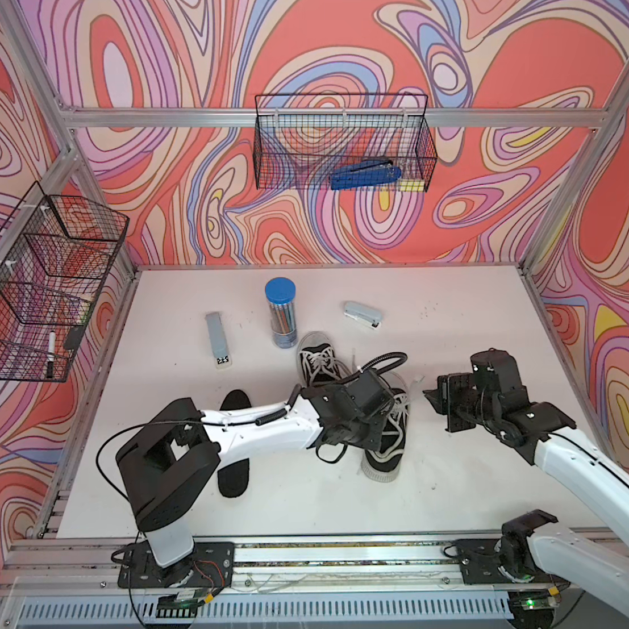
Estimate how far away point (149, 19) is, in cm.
79.0
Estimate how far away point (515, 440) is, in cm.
58.3
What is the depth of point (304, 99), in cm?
90.9
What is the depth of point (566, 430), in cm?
56.1
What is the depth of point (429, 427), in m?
0.907
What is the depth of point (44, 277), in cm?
82.7
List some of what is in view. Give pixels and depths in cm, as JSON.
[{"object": "grey remote control", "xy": [220, 345], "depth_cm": 97.6}, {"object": "grey blue stapler", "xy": [368, 316], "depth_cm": 106.4}, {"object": "blue object in basket", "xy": [384, 171], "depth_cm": 88.2}]
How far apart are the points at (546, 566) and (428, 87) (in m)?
0.903
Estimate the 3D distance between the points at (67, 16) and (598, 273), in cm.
122.4
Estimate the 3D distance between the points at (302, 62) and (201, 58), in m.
0.205
